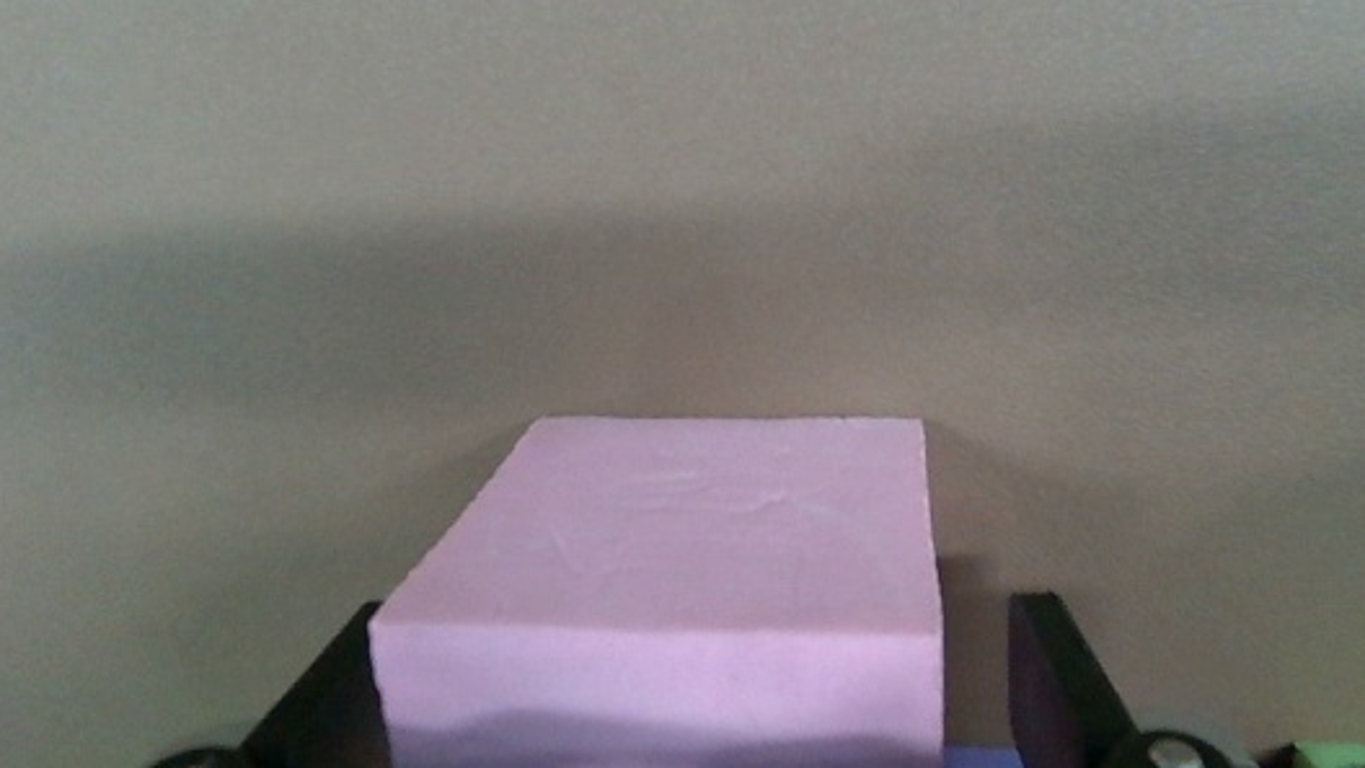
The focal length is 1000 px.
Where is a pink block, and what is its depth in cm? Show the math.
Position in the image: (660, 655)
Endpoints: (373, 641), (939, 641)
Size in pixels = 939 − 373 = 566 px
Actual size ≈ 6.3 cm
Distance from the camera = focal length × actual size / size in pixels = 1000 × 6.3 / 566 = 11.1 cm
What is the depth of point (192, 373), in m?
0.172
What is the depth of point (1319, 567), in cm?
16.3
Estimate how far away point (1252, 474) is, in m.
0.161
